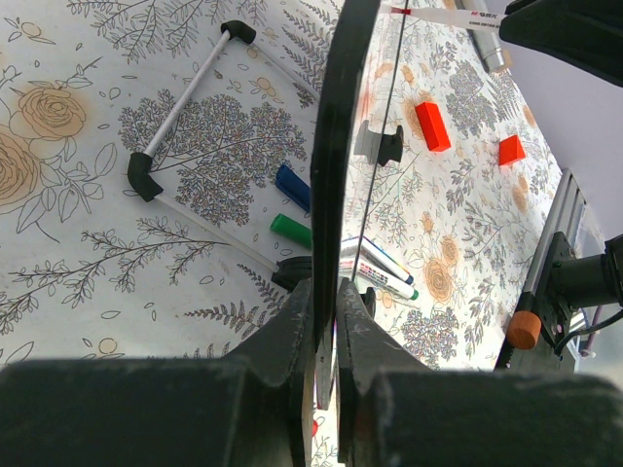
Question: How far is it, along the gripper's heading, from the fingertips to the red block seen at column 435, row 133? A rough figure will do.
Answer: 28 centimeters

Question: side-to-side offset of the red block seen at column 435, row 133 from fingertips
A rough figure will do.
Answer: right by 11 centimeters

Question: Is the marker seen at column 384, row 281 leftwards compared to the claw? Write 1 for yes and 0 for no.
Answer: 0

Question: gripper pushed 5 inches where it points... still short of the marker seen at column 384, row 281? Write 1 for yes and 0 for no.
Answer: 0

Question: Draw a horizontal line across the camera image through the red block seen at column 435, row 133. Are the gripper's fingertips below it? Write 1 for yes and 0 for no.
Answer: 1

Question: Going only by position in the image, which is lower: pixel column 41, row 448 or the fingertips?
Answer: pixel column 41, row 448

